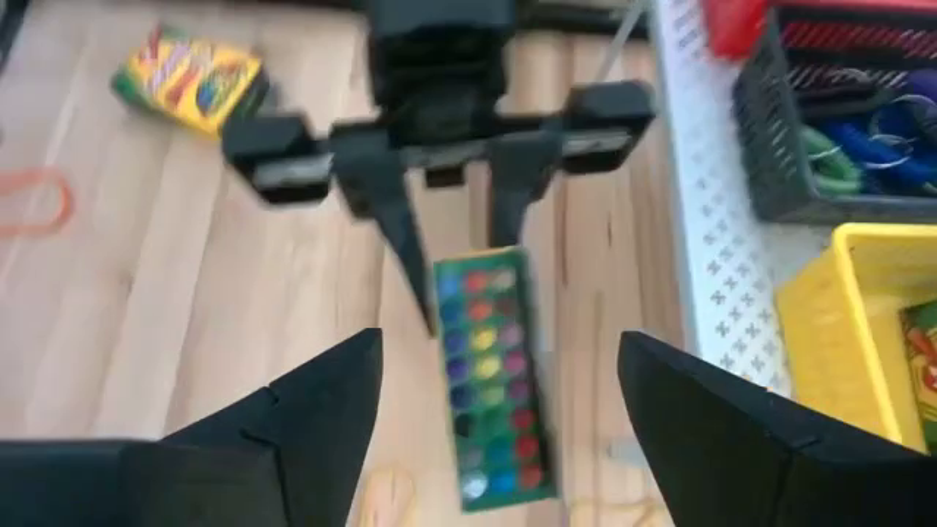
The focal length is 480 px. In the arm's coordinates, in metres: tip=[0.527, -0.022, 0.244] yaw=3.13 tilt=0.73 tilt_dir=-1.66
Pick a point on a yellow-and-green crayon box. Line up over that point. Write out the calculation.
Yellow-and-green crayon box: pixel (186, 78)
Where the gripper would land: (494, 367)
Gap right in the image ≈ -0.222 m
Gap up in the image ≈ 0.255 m
Image right, in the arm's axes = (cos(yaw), sin(yaw)) = (cos(3.13), sin(3.13)) = (-1.000, 0.012)
Image up, in the arm's axes = (-sin(yaw), cos(yaw)) = (-0.012, -1.000)
Move = gap right × image right + gap up × image up = -0.222 × (-1.000, 0.012) + 0.255 × (-0.012, -1.000) = (0.219, -0.258) m
Goal = tip + move = (0.527, -0.022) + (0.219, -0.258) = (0.746, -0.280) m
Length of the move = √(0.219² + (-0.258)²) = 0.338 m
Lined up to begin with (within 0.02 m)? 0.338 ≥ 0.02, so no
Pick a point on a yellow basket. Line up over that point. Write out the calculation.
Yellow basket: pixel (870, 278)
Where the gripper would land: (494, 367)
Gap right in the image ≈ 0.185 m
Gap up in the image ≈ 0.052 m
Image right, in the arm's axes = (cos(yaw), sin(yaw)) = (cos(3.13), sin(3.13)) = (-1.000, 0.012)
Image up, in the arm's axes = (-sin(yaw), cos(yaw)) = (-0.012, -1.000)
Move = gap right × image right + gap up × image up = 0.185 × (-1.000, 0.012) + 0.052 × (-0.012, -1.000) = (-0.186, -0.050) m
Goal = tip + move = (0.527, -0.022) + (-0.186, -0.050) = (0.341, -0.072) m
Length of the move = √((-0.186)² + (-0.050)²) = 0.193 m
Lined up to begin with (within 0.02 m)? 0.193 ≥ 0.02, so no
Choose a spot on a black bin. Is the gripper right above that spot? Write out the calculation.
Black bin: pixel (824, 41)
Where the gripper would land: (494, 367)
Gap right in the image ≈ 0.191 m
Gap up in the image ≈ 0.185 m
Image right, in the arm's axes = (cos(yaw), sin(yaw)) = (cos(3.13), sin(3.13)) = (-1.000, 0.012)
Image up, in the arm's axes = (-sin(yaw), cos(yaw)) = (-0.012, -1.000)
Move = gap right × image right + gap up × image up = 0.191 × (-1.000, 0.012) + 0.185 × (-0.012, -1.000) = (-0.193, -0.183) m
Goal = tip + move = (0.527, -0.022) + (-0.193, -0.183) = (0.334, -0.205) m
Length of the move = √((-0.193)² + (-0.183)²) = 0.266 m
Lined up (within 0.02 m)? 0.266 ≥ 0.02, so no
